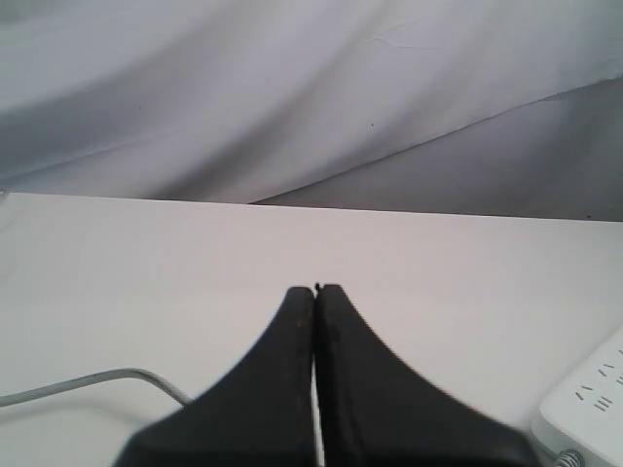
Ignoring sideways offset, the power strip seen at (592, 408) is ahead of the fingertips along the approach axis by 17 cm.
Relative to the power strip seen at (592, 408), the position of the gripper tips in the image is higher.
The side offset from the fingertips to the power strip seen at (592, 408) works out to 20 cm right.
